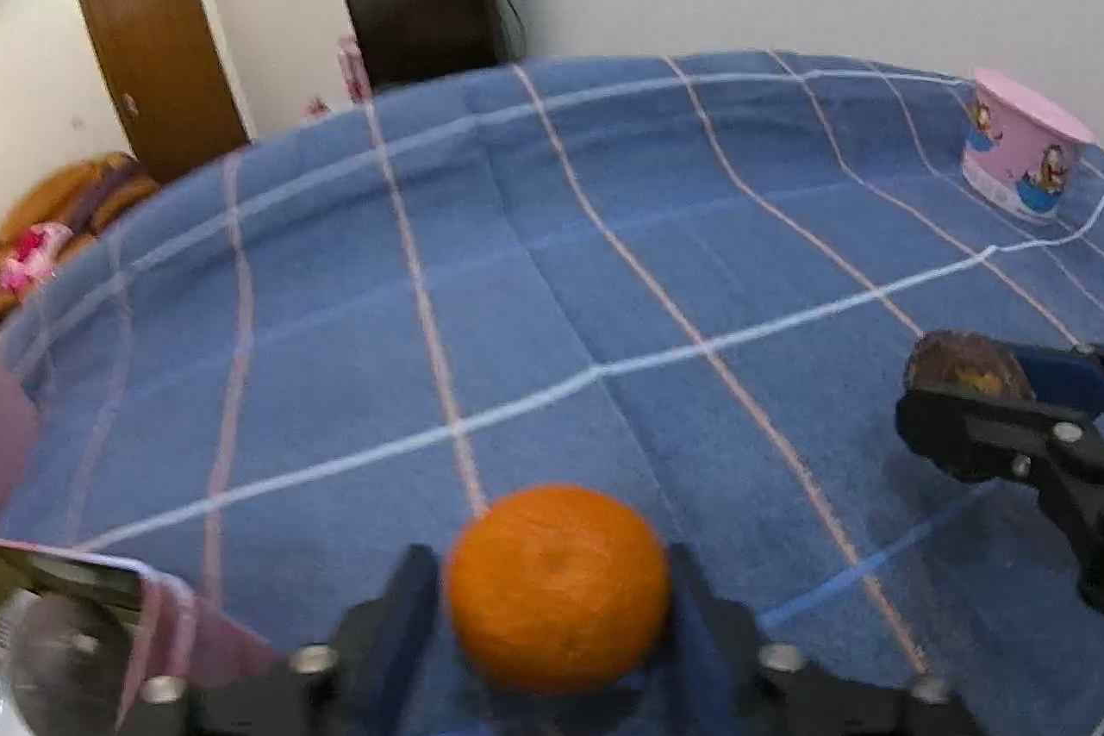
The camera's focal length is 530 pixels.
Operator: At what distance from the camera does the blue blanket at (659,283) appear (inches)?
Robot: 8.0 in
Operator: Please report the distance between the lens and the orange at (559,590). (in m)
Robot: 0.091 m
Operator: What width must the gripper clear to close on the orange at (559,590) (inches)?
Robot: 1.7 in
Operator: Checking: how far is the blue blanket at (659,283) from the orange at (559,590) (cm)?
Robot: 14.8 cm
